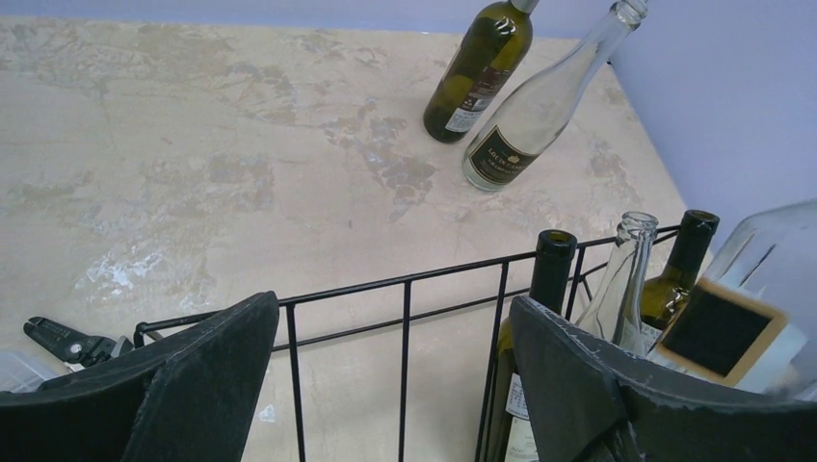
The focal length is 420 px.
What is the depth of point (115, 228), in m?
0.438
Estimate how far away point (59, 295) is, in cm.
39.9
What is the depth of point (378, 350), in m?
0.480
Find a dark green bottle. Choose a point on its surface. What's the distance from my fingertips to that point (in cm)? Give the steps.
Where the fingertips would meet: pixel (393, 301), depth ~ 14.8 cm
Dark green bottle: pixel (479, 67), depth ~ 50.1 cm
Ahead = object depth - fingertip depth = 50.1 - 14.8 = 35.3 cm
Right of the fingertips ~ 8.6 cm
Down from the fingertips ~ -22.4 cm
Distance = sqrt(ahead**2 + right**2 + down**2) = sqrt(35.3**2 + 8.6**2 + (-22.4)**2) = 42.7 cm
